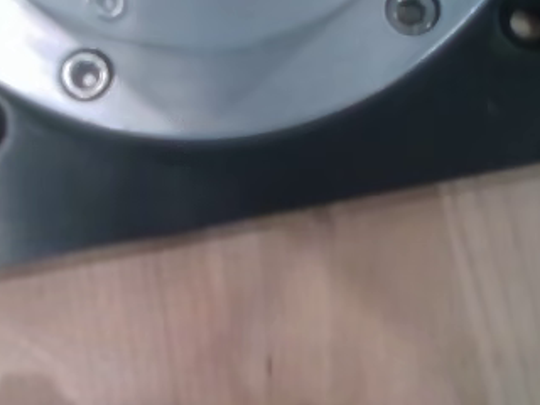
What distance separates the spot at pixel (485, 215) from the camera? 7.1 in
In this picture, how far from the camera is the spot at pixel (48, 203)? 6.9 in
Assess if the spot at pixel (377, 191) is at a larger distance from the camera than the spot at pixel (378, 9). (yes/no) yes
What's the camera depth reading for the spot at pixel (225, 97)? 6.2 in
